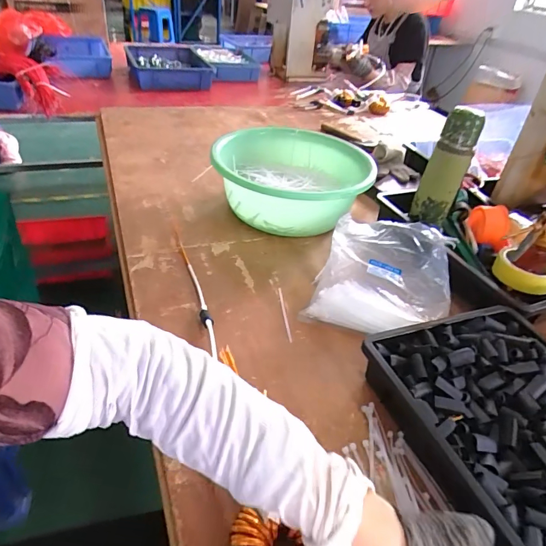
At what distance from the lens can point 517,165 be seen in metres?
0.90

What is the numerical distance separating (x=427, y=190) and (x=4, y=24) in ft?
5.45

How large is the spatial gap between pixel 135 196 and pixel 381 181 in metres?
0.55

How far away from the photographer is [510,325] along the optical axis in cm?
56.4

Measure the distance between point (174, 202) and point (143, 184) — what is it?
9.4 cm

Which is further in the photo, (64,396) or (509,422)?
(509,422)

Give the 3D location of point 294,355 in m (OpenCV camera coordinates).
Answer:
(0.028, 0.111, 0.562)

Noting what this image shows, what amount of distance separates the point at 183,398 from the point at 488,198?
2.756ft

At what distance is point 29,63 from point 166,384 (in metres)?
1.29

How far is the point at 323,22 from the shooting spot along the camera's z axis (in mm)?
1631

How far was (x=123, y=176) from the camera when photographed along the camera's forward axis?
0.90 metres

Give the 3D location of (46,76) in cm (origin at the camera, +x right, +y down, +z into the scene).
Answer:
(-65.8, -57.2, 121.3)

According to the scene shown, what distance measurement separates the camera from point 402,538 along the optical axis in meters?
0.28

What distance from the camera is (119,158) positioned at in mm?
1008

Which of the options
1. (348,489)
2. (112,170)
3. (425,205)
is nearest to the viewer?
(348,489)

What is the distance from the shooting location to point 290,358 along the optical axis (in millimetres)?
558

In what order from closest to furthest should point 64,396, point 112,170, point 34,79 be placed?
1. point 64,396
2. point 112,170
3. point 34,79

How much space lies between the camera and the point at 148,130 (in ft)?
3.62

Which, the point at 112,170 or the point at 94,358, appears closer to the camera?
the point at 94,358

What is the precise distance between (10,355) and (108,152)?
92.7 cm

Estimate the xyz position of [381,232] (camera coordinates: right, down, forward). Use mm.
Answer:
(186, -70, 714)

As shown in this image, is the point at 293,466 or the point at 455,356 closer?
the point at 293,466

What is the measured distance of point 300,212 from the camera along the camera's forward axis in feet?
2.36
